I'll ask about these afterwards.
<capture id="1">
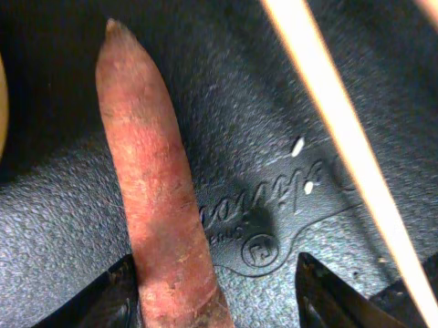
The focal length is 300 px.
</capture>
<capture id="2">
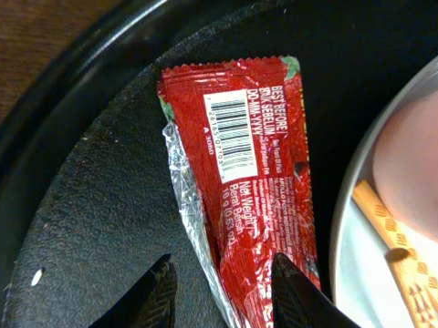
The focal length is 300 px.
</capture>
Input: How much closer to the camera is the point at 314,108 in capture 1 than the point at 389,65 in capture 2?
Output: 2.5 centimeters
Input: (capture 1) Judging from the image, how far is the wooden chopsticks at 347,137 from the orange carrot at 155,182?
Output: Roughly 5.3 centimeters
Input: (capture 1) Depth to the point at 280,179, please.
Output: Roughly 10.3 centimeters
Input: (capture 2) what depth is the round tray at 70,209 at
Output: Roughly 11.5 centimeters
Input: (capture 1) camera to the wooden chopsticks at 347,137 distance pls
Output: Roughly 7.7 centimeters
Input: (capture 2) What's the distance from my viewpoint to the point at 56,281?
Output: Roughly 11.6 centimeters
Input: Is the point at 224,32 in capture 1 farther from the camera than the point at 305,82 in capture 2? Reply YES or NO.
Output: NO
